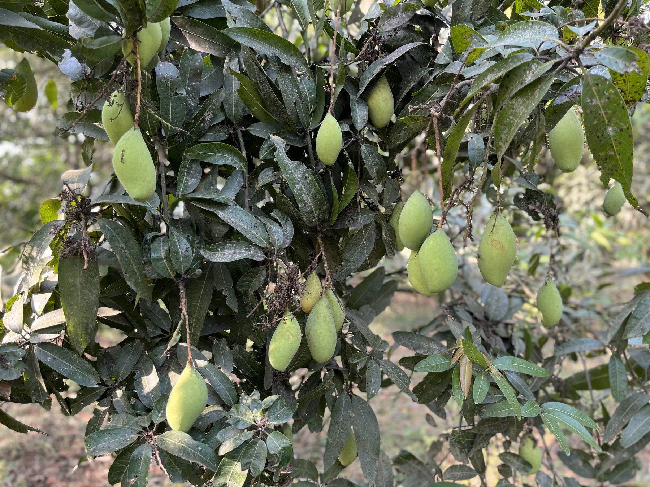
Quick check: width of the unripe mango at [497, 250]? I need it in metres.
0.054
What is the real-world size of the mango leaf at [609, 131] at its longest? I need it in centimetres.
16.8
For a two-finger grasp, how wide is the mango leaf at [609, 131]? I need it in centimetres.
5.5
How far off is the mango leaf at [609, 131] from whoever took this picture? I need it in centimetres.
74.1
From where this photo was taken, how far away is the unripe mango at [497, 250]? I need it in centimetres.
87.4
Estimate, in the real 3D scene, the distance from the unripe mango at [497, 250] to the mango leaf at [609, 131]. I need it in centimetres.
21.8
